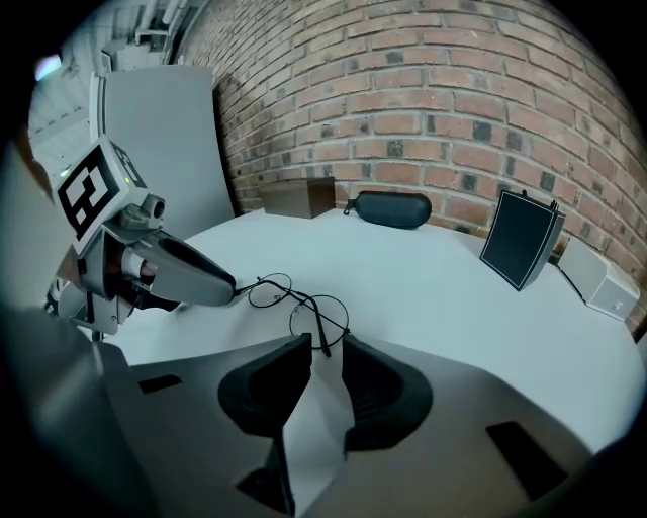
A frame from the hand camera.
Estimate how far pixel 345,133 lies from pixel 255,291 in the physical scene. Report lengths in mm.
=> 424 mm
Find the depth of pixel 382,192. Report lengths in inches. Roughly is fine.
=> 12 in
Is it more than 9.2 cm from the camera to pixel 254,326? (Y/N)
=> Y
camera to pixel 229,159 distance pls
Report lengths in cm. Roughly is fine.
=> 63 cm
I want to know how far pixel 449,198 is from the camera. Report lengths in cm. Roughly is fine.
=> 28 cm
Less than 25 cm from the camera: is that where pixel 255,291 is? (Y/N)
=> Y
